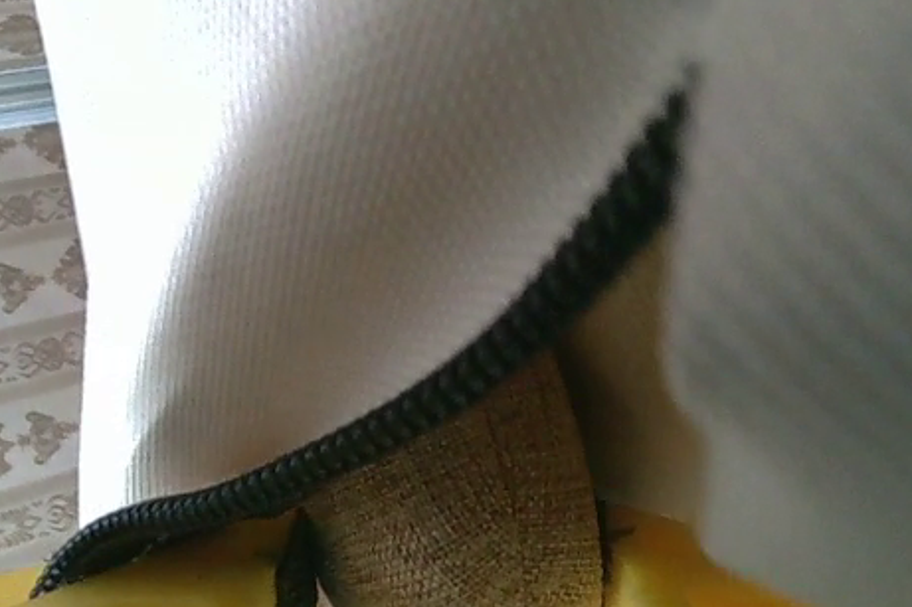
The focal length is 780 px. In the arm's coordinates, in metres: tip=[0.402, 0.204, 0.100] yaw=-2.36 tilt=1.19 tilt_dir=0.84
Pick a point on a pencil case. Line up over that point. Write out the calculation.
Pencil case: pixel (461, 538)
Spot straight below the gripper: (446, 544)
Gap right in the image ≈ 0.011 m
Gap up in the image ≈ 0.013 m
Image right, in the arm's axes = (cos(yaw), sin(yaw)) = (cos(-2.36), sin(-2.36)) = (-0.710, -0.704)
Image up, in the arm's axes = (-sin(yaw), cos(yaw)) = (0.704, -0.710)
Move = gap right * image right + gap up * image up = 0.011 * (-0.710, -0.704) + 0.013 * (0.704, -0.710) = (0.001, -0.017) m
Goal = tip + move = (0.402, 0.204) + (0.001, -0.017) = (0.403, 0.187) m
Distance to move = sqrt(0.001^2 + (-0.017)^2) = 0.017 m
Lined up before moving (within 0.02 m)? 0.017 < 0.02, so yes
